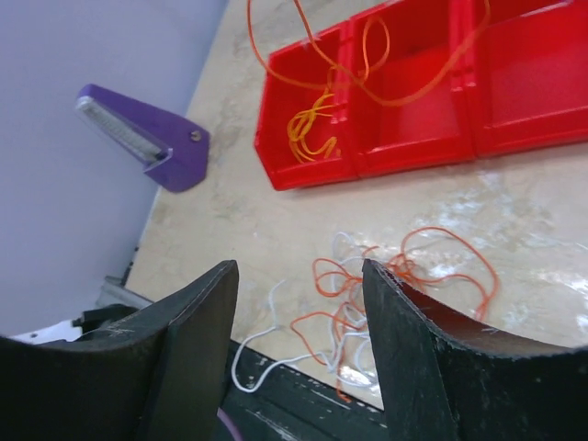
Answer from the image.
**Question:** If I'm looking through this camera, how far away is point <300, 365>? Measure in m.
**Answer:** Along the camera's viewing axis, point <300, 365> is 0.403 m out.

**Question:** How far is it from point <232, 362> over to point <302, 21>? Measure in m.
**Answer:** The Euclidean distance from point <232, 362> to point <302, 21> measures 0.536 m.

**Question:** Which object has the greater depth, point <232, 362> or point <115, 49>?
**Answer:** Given point <232, 362> and point <115, 49>, the farther one from the lens is point <115, 49>.

**Question:** I want to know how far point <152, 172> is from the camera. Measure in m.
**Answer:** The z-distance from the camera to point <152, 172> is 0.599 m.

**Question:** How far does the camera sit from point <425, 197>? Measure in m.
**Answer:** Seen from the camera, point <425, 197> lies at a depth of 0.378 m.

